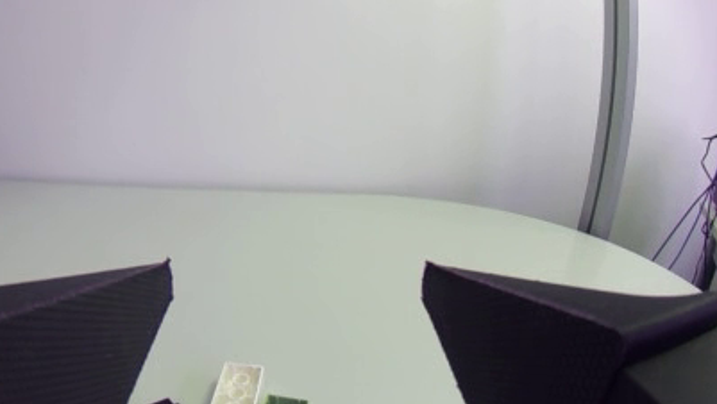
Is the camera closer to the spot at pixel <522, 15> than to the spot at pixel <526, 161>? Return a boolean. -> true
Can you tell how far the spot at pixel <222, 99> is from the camera (cm)? -> 72.5 centimetres
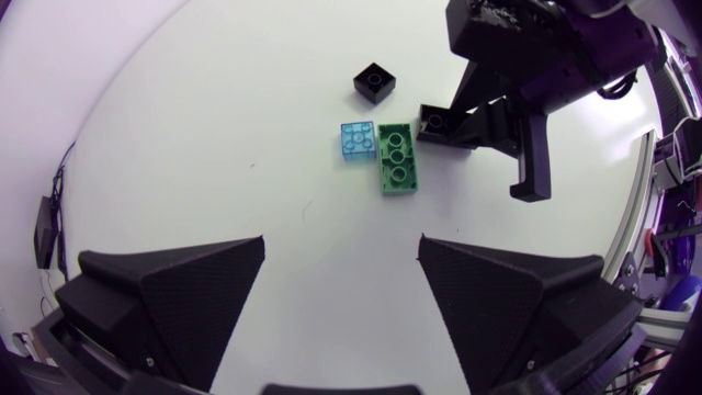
Is the camera closer to the spot at pixel <127, 175> than to the spot at pixel <275, 311>? Return a boolean. -> false
Can you tell how far the spot at pixel <344, 17> is from the camera (cm)? -> 29.1 centimetres
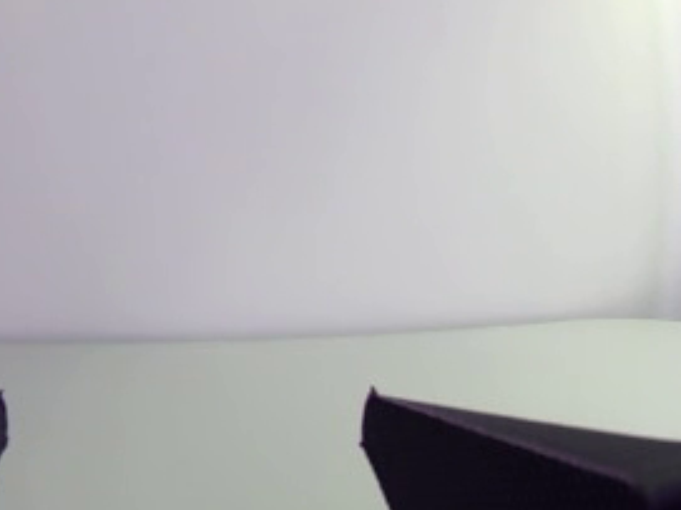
Can you tell how far the spot at pixel <287, 59> is from the camera (cm)? -> 75.6 centimetres
